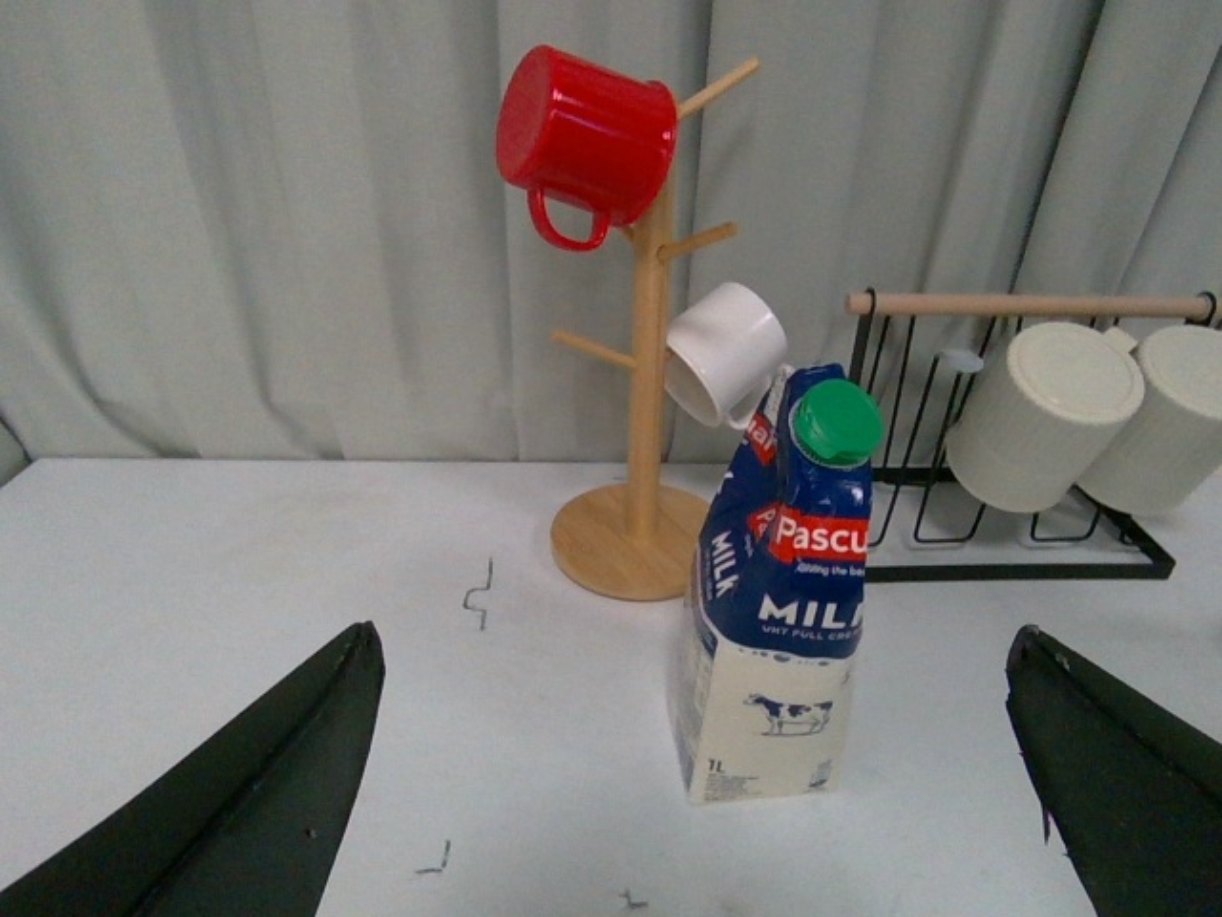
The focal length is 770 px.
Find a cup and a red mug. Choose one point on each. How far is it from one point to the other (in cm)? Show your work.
Cup: pixel (728, 344), depth ≈ 46.4 cm
Red mug: pixel (587, 134), depth ≈ 35.4 cm
Difference across the image ≈ 11.5 cm
Depth difference = 46.4 - 35.4 = 11.0 cm
Straight-line distance = √(difference across the image² + depth difference²) = √(11.5² + 11.0²) = 15.9 cm
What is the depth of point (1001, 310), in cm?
47.9
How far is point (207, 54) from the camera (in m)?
0.446
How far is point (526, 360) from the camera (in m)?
0.560
